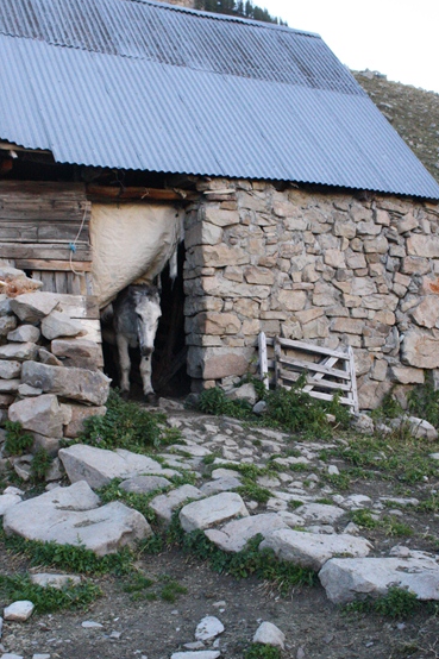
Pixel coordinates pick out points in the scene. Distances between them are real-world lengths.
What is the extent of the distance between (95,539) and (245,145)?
6.39 m

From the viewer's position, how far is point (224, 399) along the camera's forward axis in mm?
8914

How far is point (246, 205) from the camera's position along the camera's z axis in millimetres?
9416

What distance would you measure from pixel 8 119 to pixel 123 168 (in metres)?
1.36

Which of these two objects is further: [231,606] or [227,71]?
[227,71]

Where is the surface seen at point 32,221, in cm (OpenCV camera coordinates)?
(-218, -125, 852)

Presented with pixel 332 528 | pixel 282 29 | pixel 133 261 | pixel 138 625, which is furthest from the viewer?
pixel 282 29

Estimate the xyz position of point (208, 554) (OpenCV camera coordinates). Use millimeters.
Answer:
(-72, 1507, 4825)

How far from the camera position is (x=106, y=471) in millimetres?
5810

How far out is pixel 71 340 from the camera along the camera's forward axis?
6.81 metres

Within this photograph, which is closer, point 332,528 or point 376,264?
point 332,528

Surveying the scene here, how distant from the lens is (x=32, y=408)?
247 inches

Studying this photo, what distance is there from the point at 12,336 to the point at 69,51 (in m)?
4.95

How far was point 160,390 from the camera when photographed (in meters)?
11.0

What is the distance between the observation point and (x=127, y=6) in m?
11.1

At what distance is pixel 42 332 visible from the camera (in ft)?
22.3

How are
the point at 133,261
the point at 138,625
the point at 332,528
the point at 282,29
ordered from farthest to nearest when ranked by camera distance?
the point at 282,29
the point at 133,261
the point at 332,528
the point at 138,625

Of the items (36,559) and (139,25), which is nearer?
(36,559)

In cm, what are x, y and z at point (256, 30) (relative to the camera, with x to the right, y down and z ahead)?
(60, -488, 1209)

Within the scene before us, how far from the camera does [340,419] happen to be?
900 centimetres

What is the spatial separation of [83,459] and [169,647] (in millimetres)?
2282

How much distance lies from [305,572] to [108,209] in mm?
6062

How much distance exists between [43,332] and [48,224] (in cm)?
227
